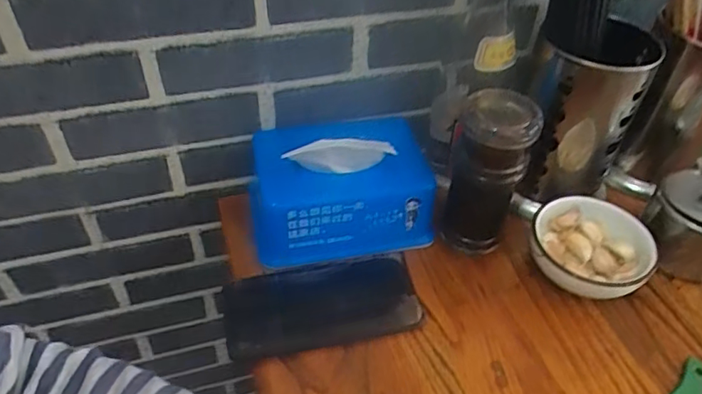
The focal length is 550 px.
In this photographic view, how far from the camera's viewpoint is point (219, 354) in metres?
0.730

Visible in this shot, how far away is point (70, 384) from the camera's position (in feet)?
1.000

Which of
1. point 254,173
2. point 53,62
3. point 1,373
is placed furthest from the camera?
point 254,173

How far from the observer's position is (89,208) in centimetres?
50.1

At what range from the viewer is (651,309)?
0.461 meters

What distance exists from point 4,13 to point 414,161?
319 mm

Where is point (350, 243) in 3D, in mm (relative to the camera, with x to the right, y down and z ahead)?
(0, 40, 472)

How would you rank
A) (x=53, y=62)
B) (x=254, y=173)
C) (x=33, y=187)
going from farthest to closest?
(x=254, y=173) → (x=33, y=187) → (x=53, y=62)

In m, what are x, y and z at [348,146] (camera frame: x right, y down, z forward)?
(-0.002, -0.040, 0.439)

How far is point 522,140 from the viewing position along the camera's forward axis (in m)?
0.418

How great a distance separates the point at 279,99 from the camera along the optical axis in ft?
1.649

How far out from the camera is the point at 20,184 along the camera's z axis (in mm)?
464

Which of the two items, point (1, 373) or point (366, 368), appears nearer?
point (1, 373)

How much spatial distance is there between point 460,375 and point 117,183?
337mm

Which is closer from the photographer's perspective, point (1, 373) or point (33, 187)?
point (1, 373)

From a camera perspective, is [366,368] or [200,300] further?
[200,300]

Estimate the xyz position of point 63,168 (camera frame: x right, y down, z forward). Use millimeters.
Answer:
(-244, -24, 465)

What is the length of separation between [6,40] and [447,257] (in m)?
0.379

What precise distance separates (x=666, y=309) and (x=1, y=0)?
554mm

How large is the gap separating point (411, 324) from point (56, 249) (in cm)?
34.6

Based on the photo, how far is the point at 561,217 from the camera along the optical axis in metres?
0.495

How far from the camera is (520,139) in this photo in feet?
1.369

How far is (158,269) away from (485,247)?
0.342 metres
